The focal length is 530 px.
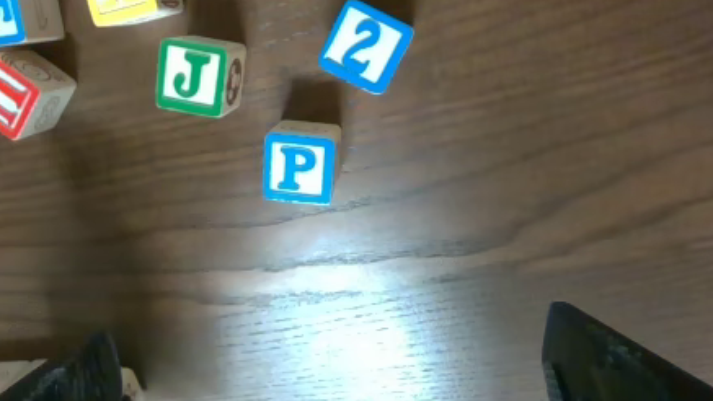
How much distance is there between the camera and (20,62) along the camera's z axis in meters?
0.229

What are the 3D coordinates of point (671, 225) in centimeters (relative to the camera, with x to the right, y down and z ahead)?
(14.3, 1.1, 25.4)

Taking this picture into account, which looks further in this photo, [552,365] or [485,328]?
[485,328]

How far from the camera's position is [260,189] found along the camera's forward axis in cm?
26.3

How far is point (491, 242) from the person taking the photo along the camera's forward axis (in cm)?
26.3

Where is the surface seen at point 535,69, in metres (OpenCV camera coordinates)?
(0.078, -0.058, 0.235)

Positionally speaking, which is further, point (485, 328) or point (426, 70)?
point (485, 328)

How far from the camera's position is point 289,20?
0.771 feet

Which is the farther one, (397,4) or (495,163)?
(495,163)

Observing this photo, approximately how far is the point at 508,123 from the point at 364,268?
99 mm

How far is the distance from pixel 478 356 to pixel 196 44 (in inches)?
8.16

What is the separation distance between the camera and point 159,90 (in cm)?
21.9

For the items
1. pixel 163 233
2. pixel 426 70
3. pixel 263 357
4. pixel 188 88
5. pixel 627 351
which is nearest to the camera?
pixel 627 351

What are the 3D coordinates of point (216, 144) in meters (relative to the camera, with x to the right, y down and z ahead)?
(-0.070, -0.028, 0.257)

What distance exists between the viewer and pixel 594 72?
0.768ft

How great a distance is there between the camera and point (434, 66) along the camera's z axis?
0.779ft

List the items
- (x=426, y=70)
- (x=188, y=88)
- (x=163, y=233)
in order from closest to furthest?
(x=188, y=88)
(x=426, y=70)
(x=163, y=233)

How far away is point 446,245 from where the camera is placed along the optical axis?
0.872 feet

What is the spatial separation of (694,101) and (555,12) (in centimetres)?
7.1

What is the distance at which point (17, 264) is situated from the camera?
28.9 centimetres

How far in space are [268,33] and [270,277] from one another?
0.410ft

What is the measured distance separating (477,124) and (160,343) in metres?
0.210

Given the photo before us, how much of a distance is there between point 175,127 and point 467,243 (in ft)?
0.507
